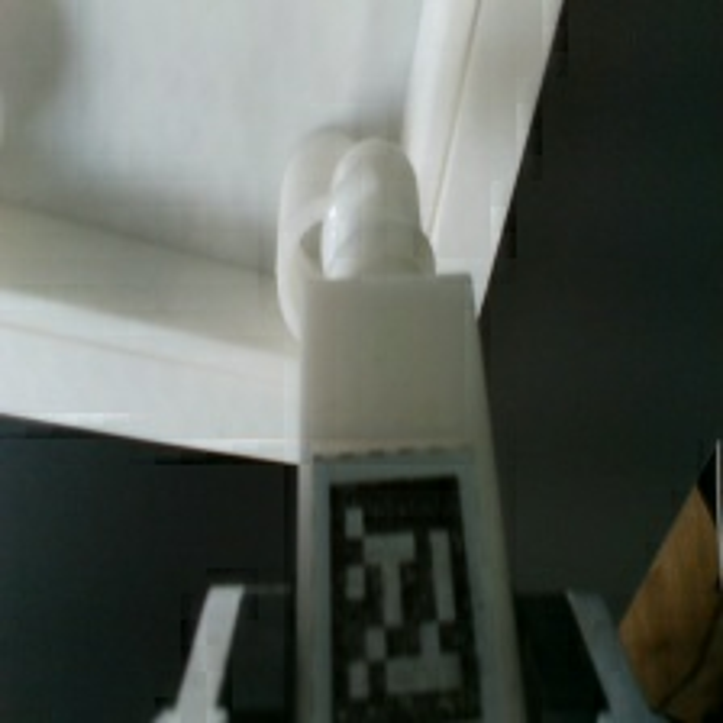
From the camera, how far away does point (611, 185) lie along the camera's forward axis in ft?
0.593

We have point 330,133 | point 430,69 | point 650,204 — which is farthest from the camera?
point 650,204

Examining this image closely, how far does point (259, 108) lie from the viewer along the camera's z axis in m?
0.156

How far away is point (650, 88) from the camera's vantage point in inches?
6.65

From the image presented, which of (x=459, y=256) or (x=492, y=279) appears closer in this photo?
(x=459, y=256)

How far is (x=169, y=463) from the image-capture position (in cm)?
20.9

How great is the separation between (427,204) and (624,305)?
102 millimetres

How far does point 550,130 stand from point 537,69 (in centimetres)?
4.2

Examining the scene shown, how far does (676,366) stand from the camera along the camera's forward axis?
0.216 meters

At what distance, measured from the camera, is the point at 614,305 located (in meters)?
0.201

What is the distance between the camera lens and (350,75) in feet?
0.510

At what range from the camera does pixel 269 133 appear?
16.0 cm

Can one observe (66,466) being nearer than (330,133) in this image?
No

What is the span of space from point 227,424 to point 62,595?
0.123 meters

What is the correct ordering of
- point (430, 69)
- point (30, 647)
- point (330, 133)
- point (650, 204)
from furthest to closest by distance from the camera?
point (30, 647) > point (650, 204) > point (330, 133) > point (430, 69)

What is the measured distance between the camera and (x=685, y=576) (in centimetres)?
173.7

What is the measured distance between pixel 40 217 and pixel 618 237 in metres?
0.198

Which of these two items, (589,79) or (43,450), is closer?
(589,79)

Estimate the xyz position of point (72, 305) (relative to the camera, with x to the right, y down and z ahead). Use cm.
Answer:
(-8.5, -0.8, 14.8)

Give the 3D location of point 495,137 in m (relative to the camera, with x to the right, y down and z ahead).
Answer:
(0.035, -0.034, 0.139)

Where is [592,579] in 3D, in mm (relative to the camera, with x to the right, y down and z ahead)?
(118, 66, 267)

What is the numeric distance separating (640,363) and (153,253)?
19.1cm

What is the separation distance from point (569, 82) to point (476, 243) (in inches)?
1.87
